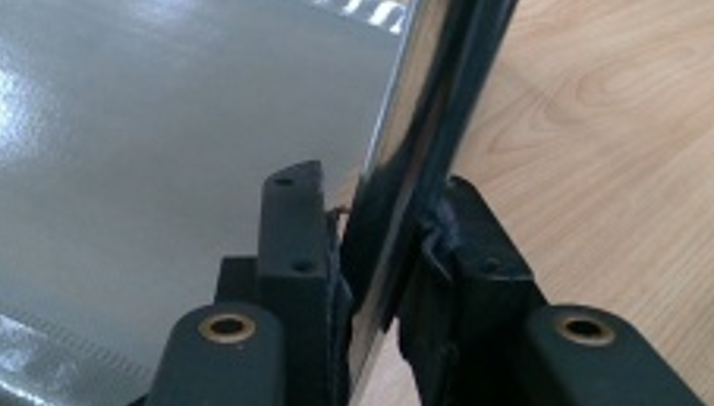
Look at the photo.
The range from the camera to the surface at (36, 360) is 16.1 centimeters.
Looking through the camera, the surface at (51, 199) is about 20.2 centimeters away.
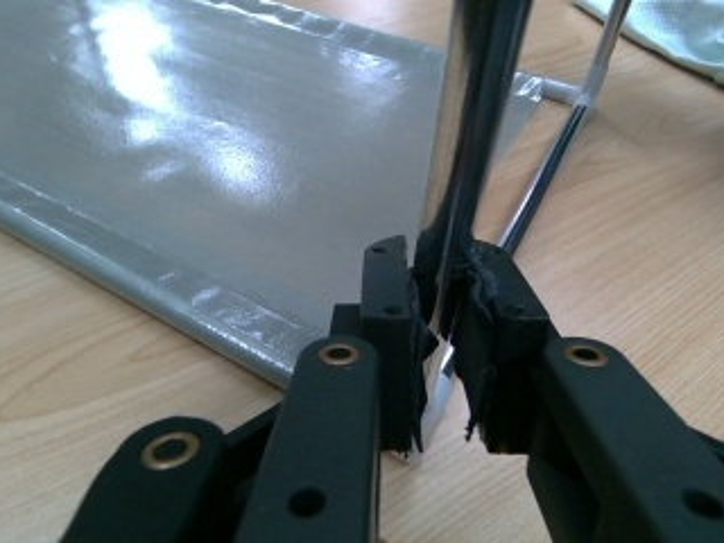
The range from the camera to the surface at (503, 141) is 27.2 centimeters.
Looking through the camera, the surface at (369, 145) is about 26.1 centimeters away.
